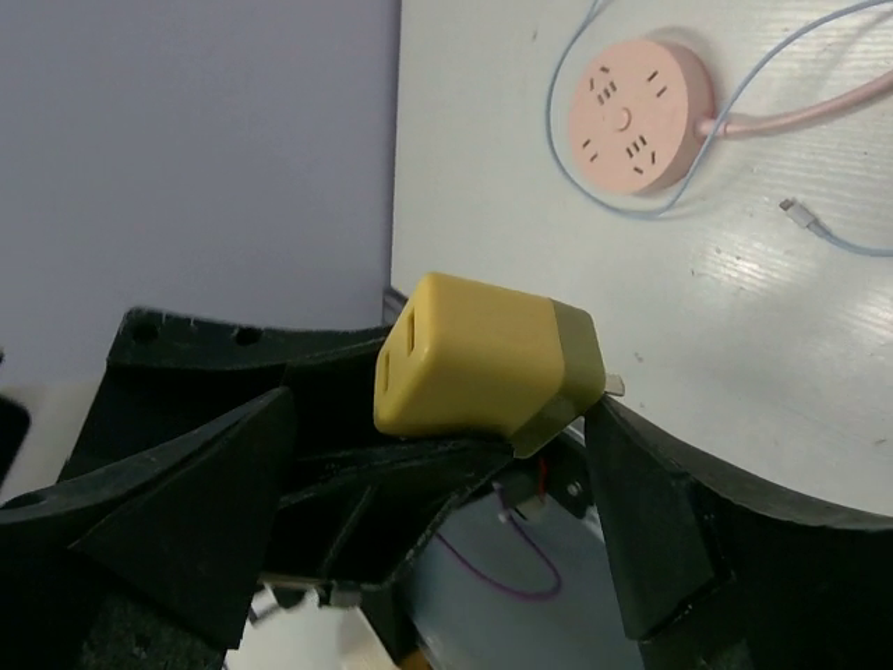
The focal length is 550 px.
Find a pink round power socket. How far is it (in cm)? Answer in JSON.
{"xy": [643, 97], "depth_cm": 35.8}
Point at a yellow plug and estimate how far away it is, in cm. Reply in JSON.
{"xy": [479, 356], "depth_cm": 11.3}
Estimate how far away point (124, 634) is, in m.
0.074
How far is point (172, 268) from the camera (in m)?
0.580
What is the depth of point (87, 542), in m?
0.066
